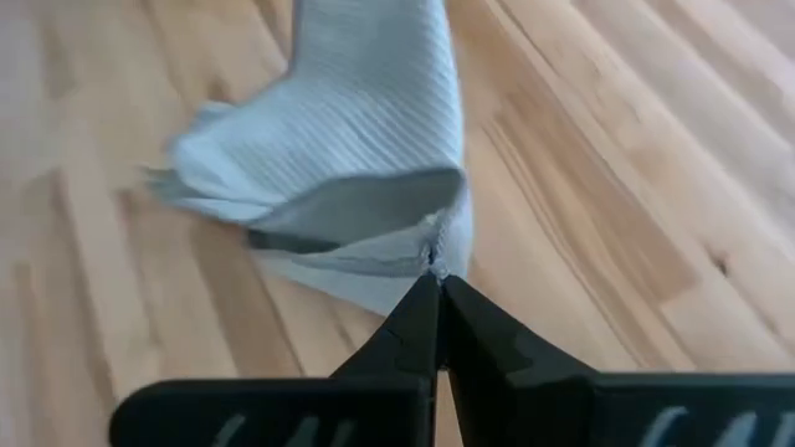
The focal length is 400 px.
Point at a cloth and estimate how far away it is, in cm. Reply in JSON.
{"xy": [321, 165], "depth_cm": 29.4}
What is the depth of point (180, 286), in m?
0.302
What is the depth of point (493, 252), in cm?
27.6
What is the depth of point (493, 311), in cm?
8.3
